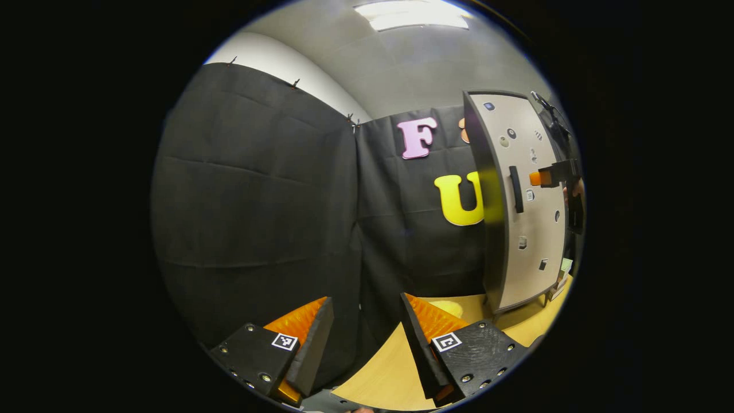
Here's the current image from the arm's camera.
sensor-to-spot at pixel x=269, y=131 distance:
39.0 inches
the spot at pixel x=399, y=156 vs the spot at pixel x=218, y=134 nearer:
the spot at pixel x=218, y=134
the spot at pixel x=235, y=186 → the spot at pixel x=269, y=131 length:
18.9 inches
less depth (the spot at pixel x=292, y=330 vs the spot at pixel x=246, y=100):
the spot at pixel x=292, y=330
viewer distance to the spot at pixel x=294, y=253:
43.8 inches
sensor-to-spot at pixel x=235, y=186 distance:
32.3 inches
